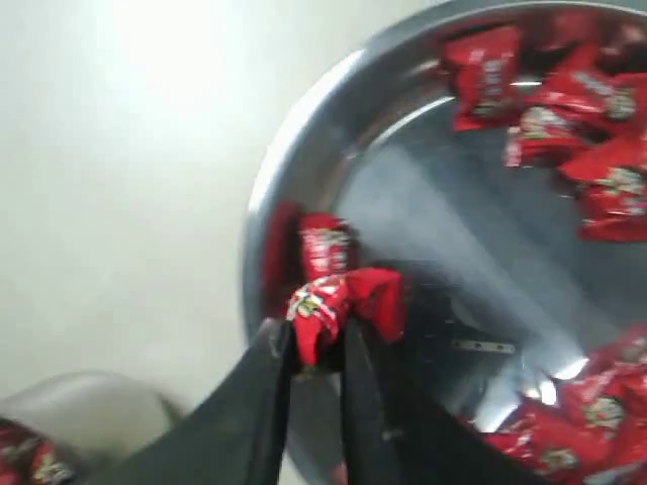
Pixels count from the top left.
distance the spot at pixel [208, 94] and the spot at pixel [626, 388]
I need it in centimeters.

21.7

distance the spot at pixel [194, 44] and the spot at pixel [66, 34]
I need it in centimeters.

7.3

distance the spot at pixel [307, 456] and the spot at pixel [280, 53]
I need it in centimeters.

17.7

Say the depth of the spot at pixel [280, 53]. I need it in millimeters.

240

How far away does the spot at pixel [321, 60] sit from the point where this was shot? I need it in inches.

9.3

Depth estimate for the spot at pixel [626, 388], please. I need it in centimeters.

18.5

